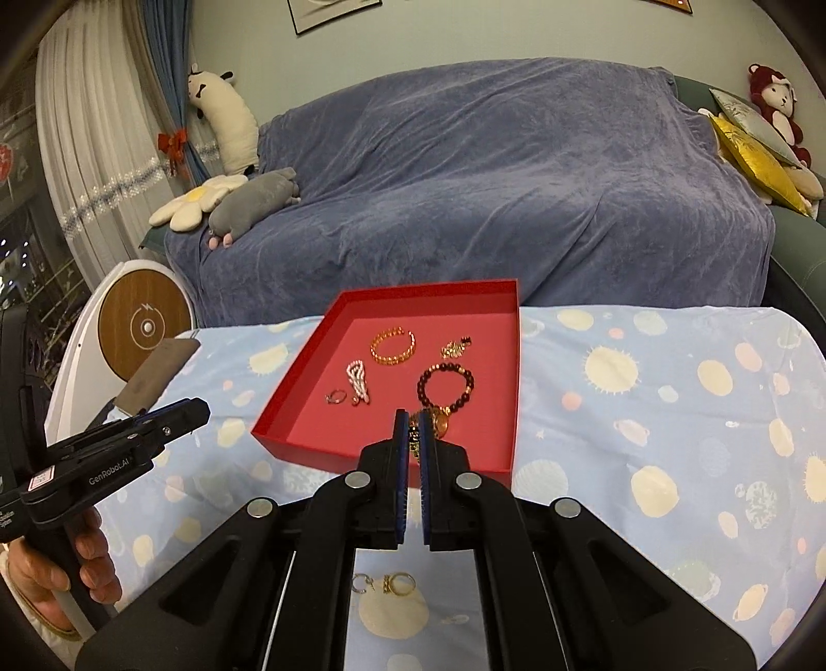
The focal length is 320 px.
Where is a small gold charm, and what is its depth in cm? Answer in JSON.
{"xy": [451, 350], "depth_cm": 36.4}
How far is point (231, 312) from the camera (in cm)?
108.7
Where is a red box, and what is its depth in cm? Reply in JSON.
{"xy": [299, 427], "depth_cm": 32.5}
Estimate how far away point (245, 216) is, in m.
1.060
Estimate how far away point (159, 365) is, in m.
0.480
